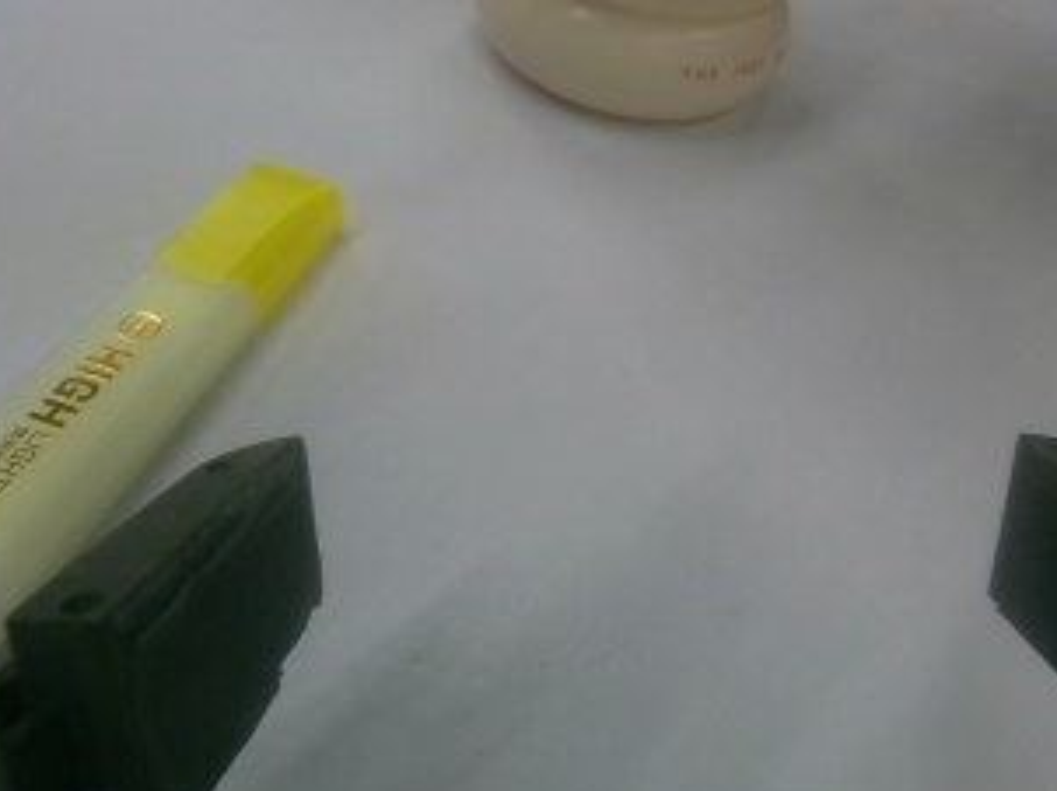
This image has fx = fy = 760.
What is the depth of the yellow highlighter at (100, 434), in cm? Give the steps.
Physical span ≈ 2.5 cm
Opposite edges: (37, 366), (137, 473)
Span in the image = sqrt((137 - 37)^2 + (473 - 366)^2) = 146 px
Depth = focal length * physical span / span in the image = 760 * 2.5 / 146 = 13.0 cm
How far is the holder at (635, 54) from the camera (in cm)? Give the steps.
Physical span ≈ 8.5 cm
Opposite edges: (502, 61), (778, 61)
Span in the image = 778 - 502 = 276 px
Depth = focal length * physical span / span in the image = 760 * 8.5 / 276 = 23.4 cm
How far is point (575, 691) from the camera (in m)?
0.127
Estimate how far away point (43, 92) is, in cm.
19.9
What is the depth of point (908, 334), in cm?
19.6
